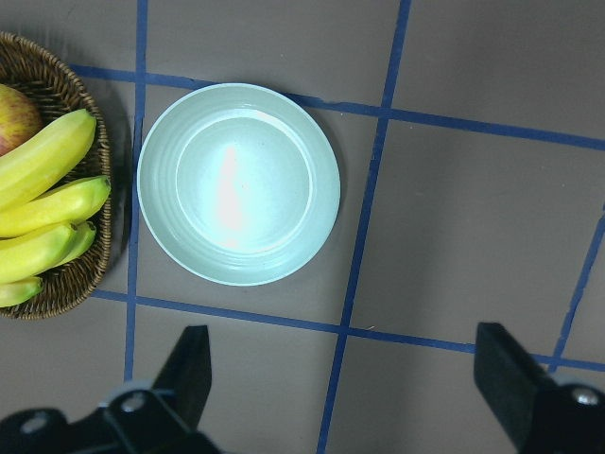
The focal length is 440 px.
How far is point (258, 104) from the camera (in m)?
0.41
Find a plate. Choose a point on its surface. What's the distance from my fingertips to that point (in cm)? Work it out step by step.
Where the fingertips would meet: at (341, 333), depth ≈ 15.9 cm
Plate: at (238, 180), depth ≈ 44.4 cm
Forward = object depth - fingertip depth = 44.4 - 15.9 = 28.5 cm
Right of the fingertips ≈ -8.3 cm
Down from the fingertips ≈ -8.4 cm
Total distance = √(forward² + right² + down²) = √(28.5² + (-8.3)² + (-8.4)²) = 30.8 cm
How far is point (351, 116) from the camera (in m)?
0.43
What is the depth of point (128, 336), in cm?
50.5
